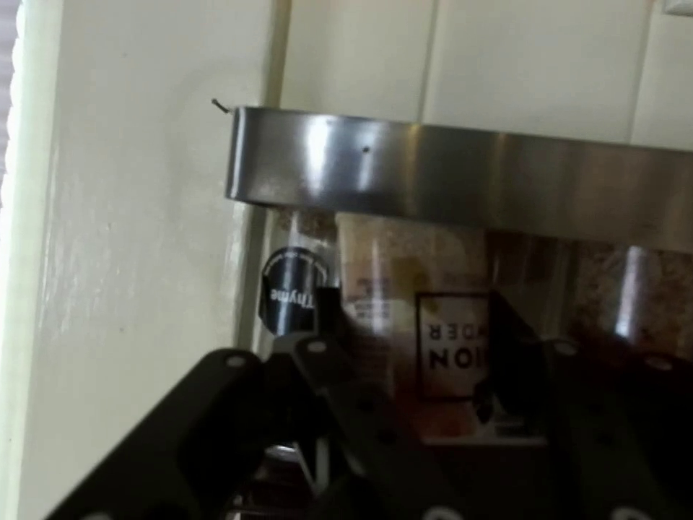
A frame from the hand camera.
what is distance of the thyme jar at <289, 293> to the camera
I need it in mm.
179
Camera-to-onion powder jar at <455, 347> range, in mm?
147
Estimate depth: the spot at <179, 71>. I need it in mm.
205
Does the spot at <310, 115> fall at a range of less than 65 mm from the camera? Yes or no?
no
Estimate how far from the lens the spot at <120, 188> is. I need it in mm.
208
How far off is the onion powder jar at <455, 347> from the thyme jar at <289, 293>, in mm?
60
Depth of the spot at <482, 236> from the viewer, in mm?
151
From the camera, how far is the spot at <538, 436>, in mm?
111
